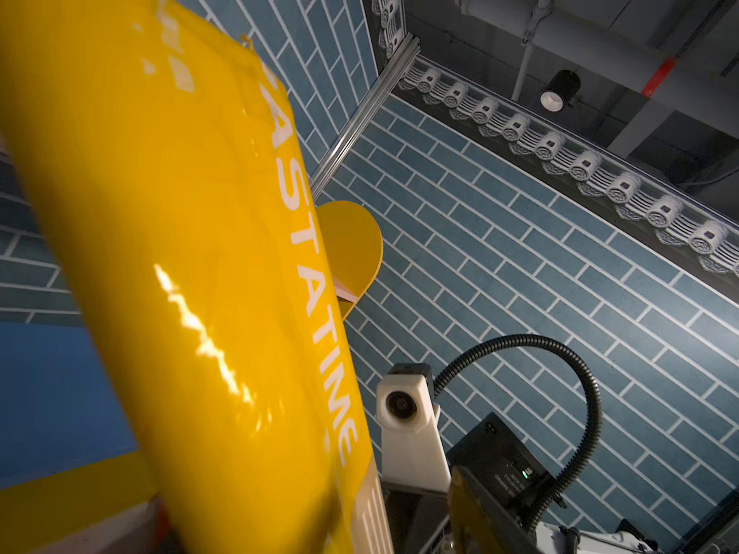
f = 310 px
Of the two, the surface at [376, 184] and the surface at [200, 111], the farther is the surface at [376, 184].
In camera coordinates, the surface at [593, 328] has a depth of 0.659 m.
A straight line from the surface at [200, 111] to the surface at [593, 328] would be 0.776 m long.
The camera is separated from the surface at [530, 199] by 0.716 m.
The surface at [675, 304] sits 0.638 m from the camera.
